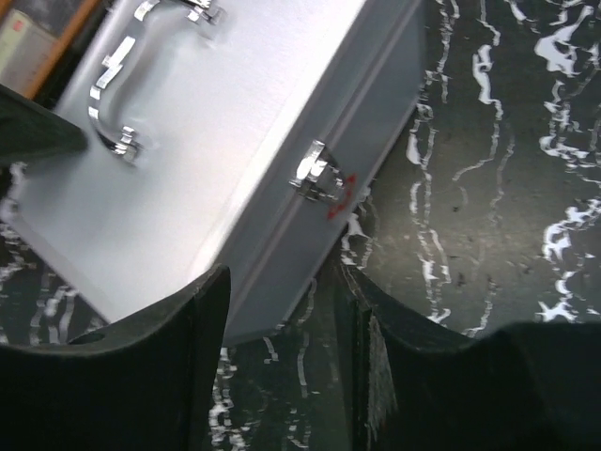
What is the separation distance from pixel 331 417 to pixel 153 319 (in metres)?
0.255

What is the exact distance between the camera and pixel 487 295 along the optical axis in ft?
0.900

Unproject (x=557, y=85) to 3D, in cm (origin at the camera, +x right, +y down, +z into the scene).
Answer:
(19.7, -11.0, 28.1)

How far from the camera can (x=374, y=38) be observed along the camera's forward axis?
193 mm

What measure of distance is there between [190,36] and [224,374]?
27.4cm

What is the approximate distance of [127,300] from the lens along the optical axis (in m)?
0.189

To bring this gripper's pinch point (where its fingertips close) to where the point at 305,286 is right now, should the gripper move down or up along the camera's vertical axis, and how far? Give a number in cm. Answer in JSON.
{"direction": "down", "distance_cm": 3.3}

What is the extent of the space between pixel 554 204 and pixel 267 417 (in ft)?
0.935

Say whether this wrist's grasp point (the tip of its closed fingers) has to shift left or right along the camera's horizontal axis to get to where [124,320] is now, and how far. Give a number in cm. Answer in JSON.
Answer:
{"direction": "left", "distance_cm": 3.4}

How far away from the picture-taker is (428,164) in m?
0.305

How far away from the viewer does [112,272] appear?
0.195m

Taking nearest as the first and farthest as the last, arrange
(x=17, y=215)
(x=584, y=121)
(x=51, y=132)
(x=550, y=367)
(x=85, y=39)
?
(x=550, y=367) < (x=51, y=132) < (x=17, y=215) < (x=584, y=121) < (x=85, y=39)

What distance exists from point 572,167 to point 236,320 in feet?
0.869

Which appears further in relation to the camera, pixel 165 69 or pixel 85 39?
pixel 85 39

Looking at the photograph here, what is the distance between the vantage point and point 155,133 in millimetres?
198

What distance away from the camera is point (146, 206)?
0.193m

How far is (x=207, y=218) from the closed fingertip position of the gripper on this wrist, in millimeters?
55

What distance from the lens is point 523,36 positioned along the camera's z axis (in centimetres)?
29.6

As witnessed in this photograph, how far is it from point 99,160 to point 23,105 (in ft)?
0.143

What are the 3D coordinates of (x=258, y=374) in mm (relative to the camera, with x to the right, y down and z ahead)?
(-37, 128, 325)

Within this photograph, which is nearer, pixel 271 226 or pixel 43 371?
pixel 43 371

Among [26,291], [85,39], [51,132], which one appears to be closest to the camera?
[51,132]

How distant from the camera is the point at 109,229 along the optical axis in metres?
0.200

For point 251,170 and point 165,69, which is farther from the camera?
point 165,69

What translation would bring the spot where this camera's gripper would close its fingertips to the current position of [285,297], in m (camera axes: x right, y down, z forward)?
(-0.004, 0.037, 0.143)

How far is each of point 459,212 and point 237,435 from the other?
0.267 m

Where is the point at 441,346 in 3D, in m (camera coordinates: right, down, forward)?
(0.025, 0.021, 0.066)
